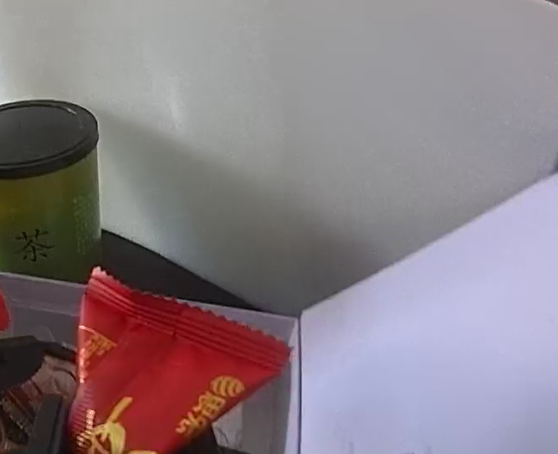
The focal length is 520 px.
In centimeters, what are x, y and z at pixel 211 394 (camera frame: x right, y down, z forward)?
(-1.2, 3.2, 9.6)

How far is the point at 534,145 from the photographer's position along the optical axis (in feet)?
0.706

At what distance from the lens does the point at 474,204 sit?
0.242 meters

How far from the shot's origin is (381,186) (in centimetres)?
25.4

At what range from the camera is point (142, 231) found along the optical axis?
35.8 cm

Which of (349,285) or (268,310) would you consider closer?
(349,285)

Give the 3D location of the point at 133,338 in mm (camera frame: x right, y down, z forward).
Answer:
(-31, 24, 106)

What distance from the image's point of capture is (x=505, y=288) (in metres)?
0.201

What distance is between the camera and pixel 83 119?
27.4cm

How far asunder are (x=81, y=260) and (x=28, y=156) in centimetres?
7.8

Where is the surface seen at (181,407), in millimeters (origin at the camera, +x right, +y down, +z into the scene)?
(-17, 34, 93)

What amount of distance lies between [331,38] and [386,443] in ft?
0.546

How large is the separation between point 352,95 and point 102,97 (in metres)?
0.144

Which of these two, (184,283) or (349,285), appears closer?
(349,285)

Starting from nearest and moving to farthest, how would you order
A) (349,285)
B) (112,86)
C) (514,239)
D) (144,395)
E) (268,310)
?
1. (144,395)
2. (514,239)
3. (112,86)
4. (349,285)
5. (268,310)

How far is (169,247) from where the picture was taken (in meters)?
0.359

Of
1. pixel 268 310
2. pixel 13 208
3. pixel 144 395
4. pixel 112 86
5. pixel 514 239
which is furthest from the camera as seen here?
pixel 268 310

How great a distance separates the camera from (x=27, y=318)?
0.268 meters

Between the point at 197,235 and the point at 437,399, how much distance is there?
0.195 metres

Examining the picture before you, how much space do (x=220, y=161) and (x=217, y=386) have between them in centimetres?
19.8

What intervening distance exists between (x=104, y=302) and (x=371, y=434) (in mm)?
130

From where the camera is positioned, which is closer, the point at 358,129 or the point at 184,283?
the point at 358,129

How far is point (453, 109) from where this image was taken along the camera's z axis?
21.9 centimetres
